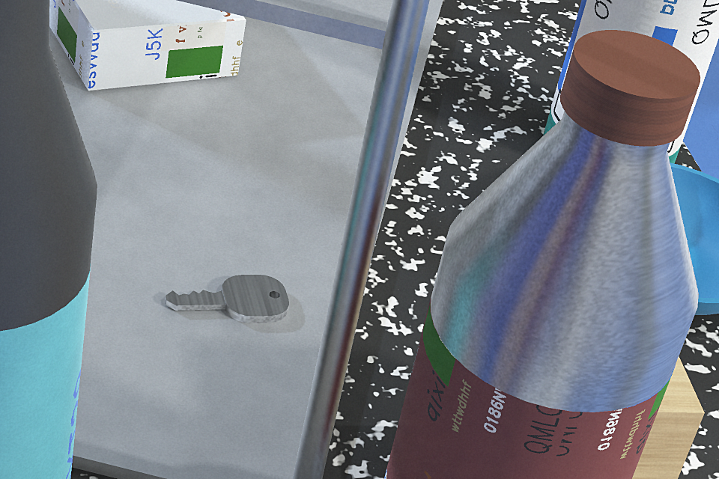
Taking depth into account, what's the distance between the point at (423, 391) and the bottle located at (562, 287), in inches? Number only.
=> 2
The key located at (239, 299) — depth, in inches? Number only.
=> 23
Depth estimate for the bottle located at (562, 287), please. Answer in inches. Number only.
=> 15
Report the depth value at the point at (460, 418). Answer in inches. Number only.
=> 16
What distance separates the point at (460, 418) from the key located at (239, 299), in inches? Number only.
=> 7
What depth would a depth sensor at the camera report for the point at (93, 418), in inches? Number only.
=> 21
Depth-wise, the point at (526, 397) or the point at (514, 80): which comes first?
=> point at (526, 397)
